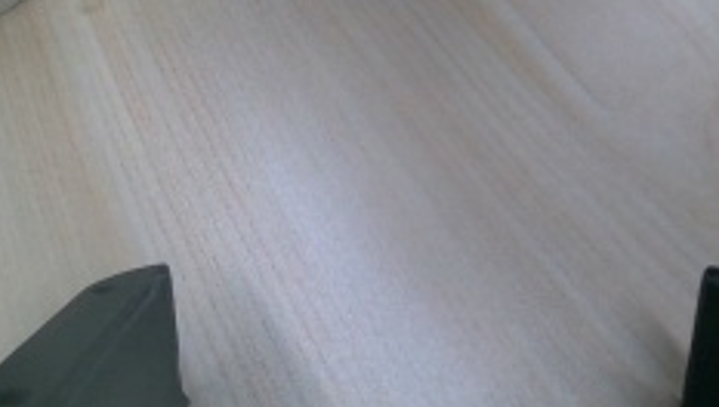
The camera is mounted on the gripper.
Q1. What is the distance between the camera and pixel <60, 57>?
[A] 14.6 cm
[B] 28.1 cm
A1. [A] 14.6 cm

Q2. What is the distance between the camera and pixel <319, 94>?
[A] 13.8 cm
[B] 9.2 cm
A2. [A] 13.8 cm

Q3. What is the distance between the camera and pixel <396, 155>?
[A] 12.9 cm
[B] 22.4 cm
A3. [A] 12.9 cm

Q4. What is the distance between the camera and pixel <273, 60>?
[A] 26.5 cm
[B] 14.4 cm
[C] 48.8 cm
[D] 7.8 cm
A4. [B] 14.4 cm

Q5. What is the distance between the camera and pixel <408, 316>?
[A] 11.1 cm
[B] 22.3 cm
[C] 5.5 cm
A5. [A] 11.1 cm

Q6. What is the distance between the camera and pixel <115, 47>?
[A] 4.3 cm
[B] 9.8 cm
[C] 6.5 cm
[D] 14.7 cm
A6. [D] 14.7 cm

